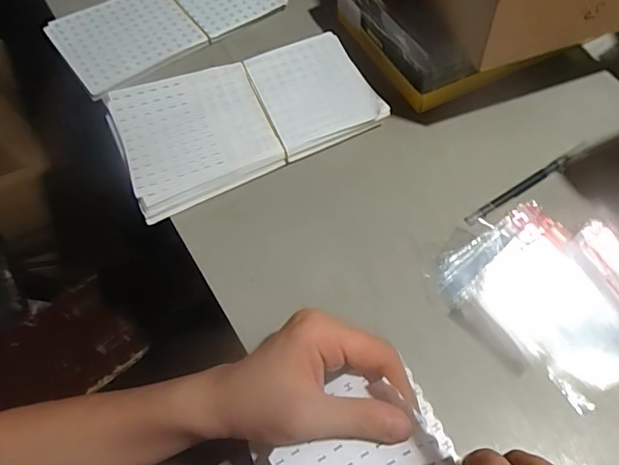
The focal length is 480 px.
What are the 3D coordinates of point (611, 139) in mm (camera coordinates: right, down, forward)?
(290, -89, 446)

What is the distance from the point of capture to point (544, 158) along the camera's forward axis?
424 millimetres

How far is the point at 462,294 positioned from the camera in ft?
1.209

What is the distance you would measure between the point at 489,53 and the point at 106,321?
611 millimetres

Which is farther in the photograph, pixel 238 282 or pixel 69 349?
pixel 69 349

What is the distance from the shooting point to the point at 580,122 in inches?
17.56

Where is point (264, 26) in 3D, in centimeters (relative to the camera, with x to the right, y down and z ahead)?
(-5.2, -24.1, 57.2)

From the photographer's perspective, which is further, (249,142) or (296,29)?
(296,29)

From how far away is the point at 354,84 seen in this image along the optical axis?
474 millimetres

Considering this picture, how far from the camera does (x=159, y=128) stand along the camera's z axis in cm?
47.1

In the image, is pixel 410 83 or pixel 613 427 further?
pixel 410 83

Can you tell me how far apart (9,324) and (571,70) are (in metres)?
0.803

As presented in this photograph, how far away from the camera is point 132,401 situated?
1.148 feet

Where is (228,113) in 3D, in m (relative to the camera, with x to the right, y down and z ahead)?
(-0.078, -0.114, 0.473)

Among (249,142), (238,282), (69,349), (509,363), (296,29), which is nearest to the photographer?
(509,363)

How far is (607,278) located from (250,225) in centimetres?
29.2

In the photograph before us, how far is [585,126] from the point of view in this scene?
443 millimetres

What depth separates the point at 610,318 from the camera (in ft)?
1.133

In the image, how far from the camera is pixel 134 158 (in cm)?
45.5

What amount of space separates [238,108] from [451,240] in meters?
0.239

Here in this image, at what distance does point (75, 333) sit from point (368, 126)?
0.521 m

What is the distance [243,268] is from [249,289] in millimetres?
19

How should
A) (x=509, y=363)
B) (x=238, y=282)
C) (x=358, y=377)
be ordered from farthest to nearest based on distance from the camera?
(x=238, y=282) > (x=509, y=363) > (x=358, y=377)
